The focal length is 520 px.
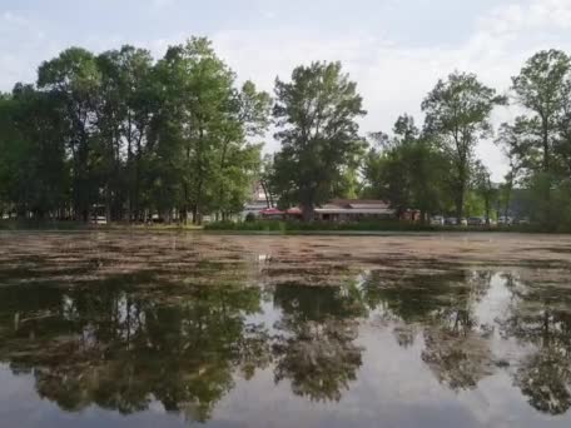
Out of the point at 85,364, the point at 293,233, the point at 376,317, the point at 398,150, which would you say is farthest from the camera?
the point at 398,150

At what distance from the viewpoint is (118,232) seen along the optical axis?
156 feet

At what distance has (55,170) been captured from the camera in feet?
181

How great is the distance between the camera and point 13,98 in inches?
2365

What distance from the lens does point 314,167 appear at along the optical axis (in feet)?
186

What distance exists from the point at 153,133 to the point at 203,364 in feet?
168

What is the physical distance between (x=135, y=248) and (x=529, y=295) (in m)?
20.2

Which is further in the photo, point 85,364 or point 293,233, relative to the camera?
point 293,233

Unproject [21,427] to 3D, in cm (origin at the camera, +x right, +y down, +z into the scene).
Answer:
(-248, 201, 481)

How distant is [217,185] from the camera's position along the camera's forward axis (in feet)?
190

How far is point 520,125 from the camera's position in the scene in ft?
204

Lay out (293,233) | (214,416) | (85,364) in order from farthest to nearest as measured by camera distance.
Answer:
(293,233) > (85,364) > (214,416)

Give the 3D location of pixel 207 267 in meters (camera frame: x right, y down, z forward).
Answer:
(-2.82, 1.91, 18.66)

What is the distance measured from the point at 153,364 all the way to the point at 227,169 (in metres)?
51.5

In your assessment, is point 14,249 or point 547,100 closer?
point 14,249

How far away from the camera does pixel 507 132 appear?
208ft

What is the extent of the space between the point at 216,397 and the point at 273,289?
797 cm

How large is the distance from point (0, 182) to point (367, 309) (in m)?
59.4

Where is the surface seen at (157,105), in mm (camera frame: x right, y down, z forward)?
(-13069, -11025, 52625)

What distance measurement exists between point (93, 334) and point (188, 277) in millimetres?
7418

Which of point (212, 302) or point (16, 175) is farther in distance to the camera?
point (16, 175)

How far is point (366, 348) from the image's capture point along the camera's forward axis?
8.05m

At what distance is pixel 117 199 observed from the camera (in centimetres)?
5882
